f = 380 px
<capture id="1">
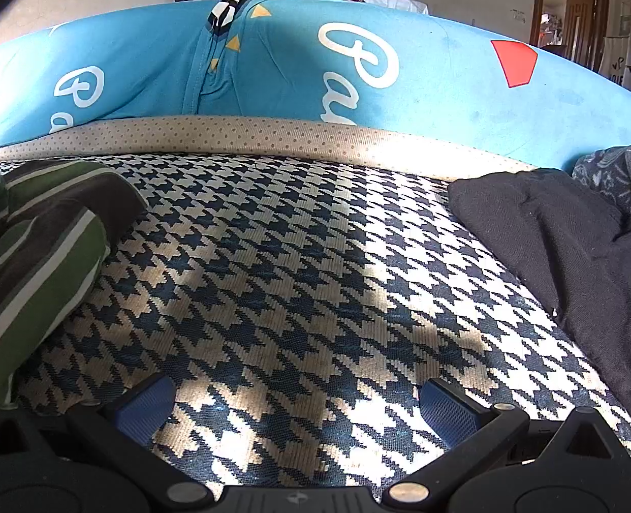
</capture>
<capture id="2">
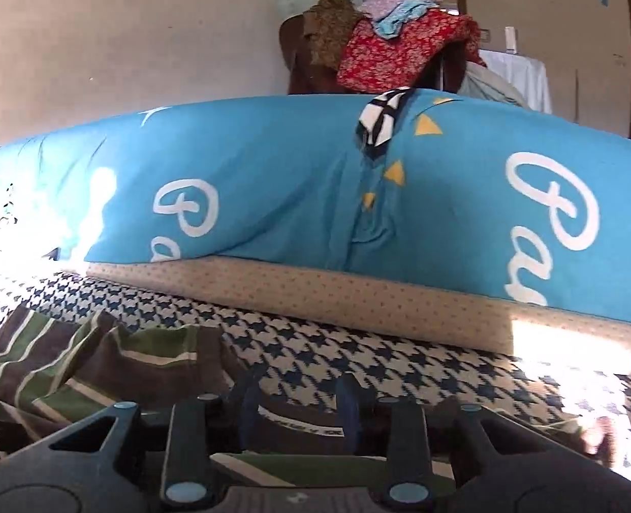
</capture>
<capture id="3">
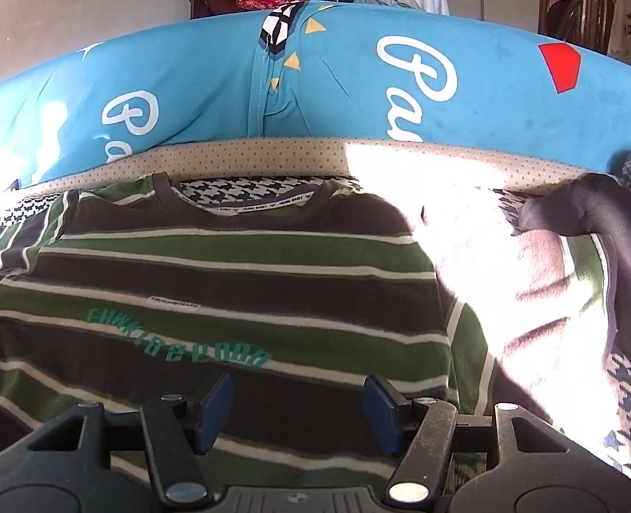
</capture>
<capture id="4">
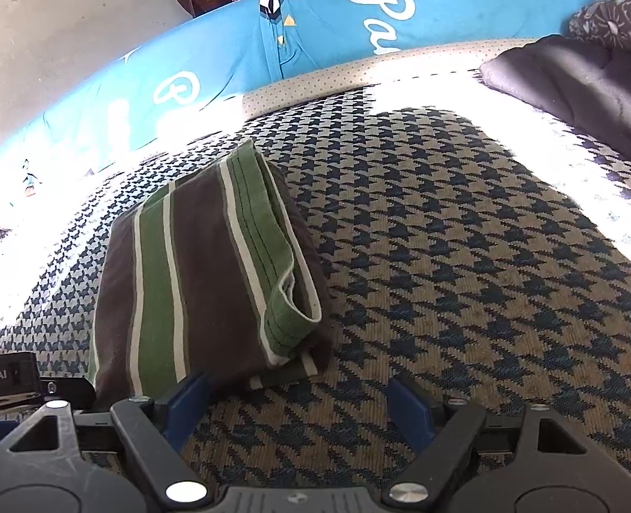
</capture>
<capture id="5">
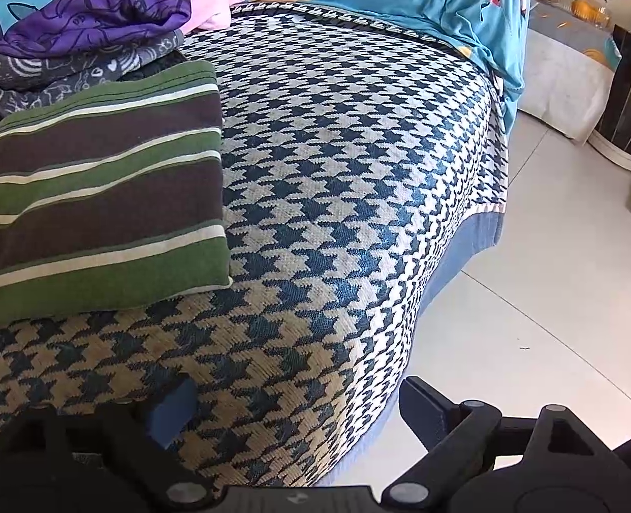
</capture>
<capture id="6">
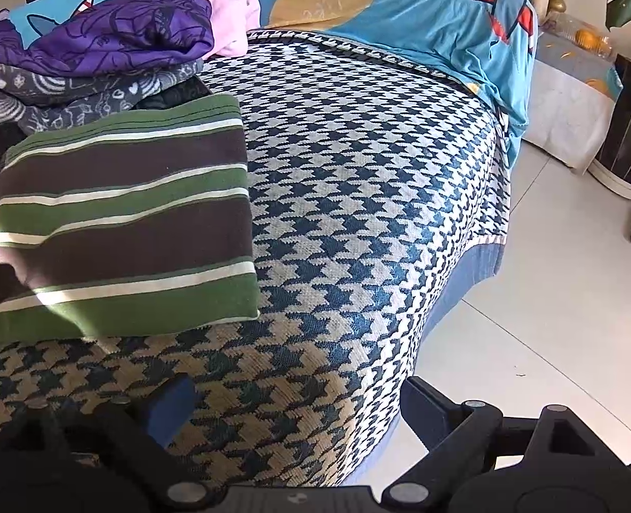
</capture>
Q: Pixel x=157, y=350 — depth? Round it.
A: Approx. 18 centimetres.
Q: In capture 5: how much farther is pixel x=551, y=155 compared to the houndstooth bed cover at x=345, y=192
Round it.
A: Approx. 75 centimetres.
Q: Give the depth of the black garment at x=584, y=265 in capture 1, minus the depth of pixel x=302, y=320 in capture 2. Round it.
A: -11 centimetres.
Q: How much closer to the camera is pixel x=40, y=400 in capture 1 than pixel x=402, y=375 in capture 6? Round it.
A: 16 centimetres.
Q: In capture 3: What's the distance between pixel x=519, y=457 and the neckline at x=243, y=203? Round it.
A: Approx. 30 centimetres.
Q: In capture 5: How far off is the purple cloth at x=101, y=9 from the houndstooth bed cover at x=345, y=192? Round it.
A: Approx. 28 centimetres.
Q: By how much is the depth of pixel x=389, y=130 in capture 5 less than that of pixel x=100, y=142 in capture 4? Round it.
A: 28 centimetres.
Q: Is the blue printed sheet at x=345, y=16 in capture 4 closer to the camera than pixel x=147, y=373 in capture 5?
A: No.
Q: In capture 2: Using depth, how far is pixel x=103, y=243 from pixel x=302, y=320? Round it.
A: Approx. 24 centimetres.
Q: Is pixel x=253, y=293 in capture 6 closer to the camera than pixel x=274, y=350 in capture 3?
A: Yes.
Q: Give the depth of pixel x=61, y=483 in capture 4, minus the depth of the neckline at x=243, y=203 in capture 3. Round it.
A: -29 centimetres.
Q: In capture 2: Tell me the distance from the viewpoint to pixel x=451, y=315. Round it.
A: Approx. 26 centimetres.
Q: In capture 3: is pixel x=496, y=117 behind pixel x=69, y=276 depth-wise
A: Yes.
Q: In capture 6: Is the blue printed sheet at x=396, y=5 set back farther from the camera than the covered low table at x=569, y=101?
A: No.
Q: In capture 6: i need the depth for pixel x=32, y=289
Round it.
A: Approx. 16 centimetres.
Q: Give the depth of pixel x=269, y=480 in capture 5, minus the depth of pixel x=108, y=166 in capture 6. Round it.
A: -6 centimetres.
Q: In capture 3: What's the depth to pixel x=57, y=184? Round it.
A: Approx. 40 centimetres.
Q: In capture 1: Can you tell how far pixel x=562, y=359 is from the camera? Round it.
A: Approx. 16 centimetres.
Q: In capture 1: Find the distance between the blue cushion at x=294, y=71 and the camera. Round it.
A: Approx. 35 centimetres.
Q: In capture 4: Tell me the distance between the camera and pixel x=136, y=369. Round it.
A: Approx. 18 centimetres.
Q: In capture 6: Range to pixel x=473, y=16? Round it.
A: Approx. 37 centimetres.
